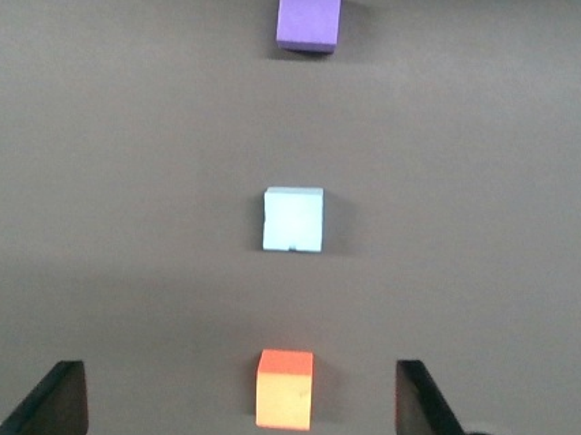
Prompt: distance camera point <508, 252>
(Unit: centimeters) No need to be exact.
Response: 61 centimetres

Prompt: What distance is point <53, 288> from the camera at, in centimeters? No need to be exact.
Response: 64 centimetres

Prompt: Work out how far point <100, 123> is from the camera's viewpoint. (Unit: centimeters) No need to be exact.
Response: 61 centimetres

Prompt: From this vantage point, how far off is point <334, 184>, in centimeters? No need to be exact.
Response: 61 centimetres

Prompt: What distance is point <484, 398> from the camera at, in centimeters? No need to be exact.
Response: 64 centimetres

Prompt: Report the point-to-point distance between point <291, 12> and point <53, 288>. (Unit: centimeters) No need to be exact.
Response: 43 centimetres

